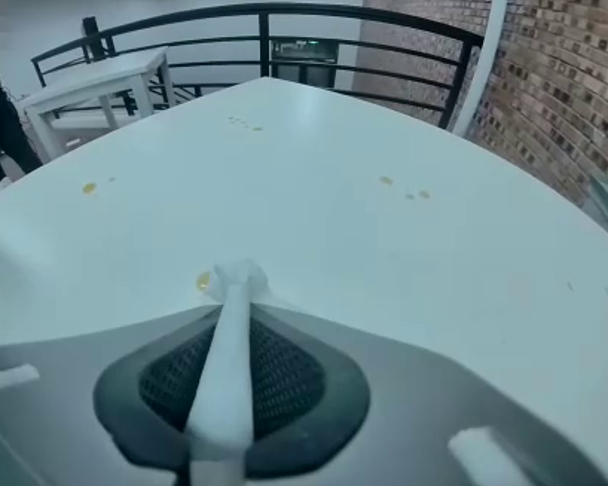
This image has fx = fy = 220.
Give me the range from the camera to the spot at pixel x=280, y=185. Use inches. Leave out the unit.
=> 7.0
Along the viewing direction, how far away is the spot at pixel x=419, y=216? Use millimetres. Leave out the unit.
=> 176
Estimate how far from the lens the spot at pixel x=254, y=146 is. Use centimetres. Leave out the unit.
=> 20.7
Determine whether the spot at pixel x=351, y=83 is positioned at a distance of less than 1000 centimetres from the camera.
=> Yes
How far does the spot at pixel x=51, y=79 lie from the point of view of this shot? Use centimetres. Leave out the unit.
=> 147.8
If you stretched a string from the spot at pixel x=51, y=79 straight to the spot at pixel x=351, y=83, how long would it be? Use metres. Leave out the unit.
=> 6.999
